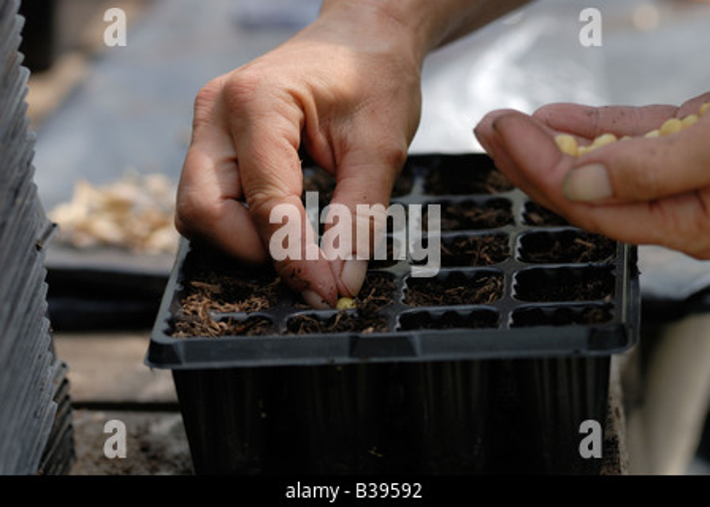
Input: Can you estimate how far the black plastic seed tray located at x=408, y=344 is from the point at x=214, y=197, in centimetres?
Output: It's about 13.6 cm.
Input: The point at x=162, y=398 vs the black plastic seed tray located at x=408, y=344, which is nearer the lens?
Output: The black plastic seed tray located at x=408, y=344.
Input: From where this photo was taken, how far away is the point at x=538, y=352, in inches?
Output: 25.2 in or so.
